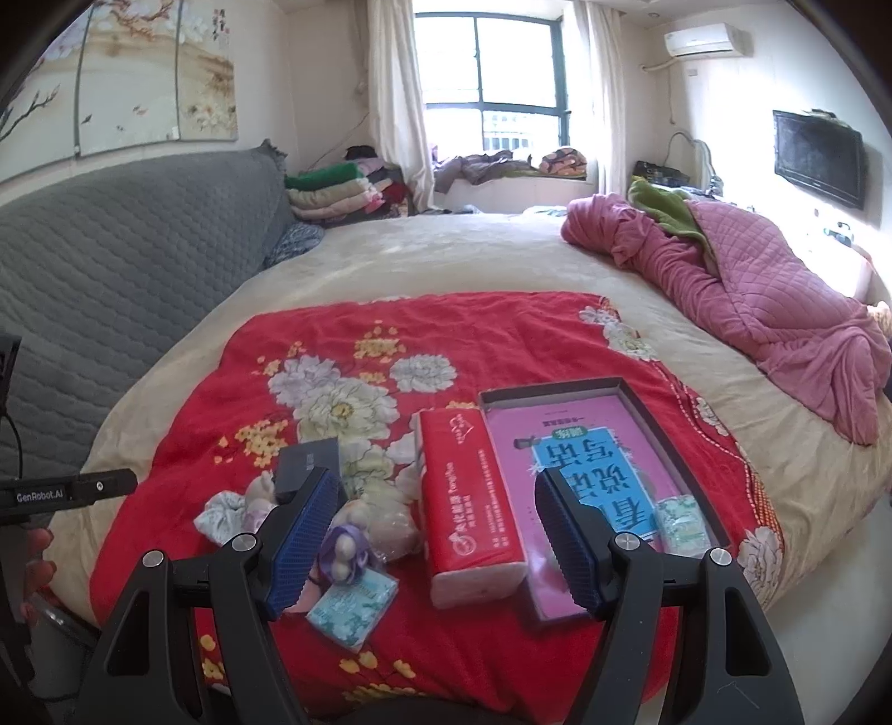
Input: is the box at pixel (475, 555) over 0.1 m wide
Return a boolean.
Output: false
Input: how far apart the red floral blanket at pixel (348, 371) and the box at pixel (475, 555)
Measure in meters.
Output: 0.420
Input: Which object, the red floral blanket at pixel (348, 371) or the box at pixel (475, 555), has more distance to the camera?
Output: red floral blanket
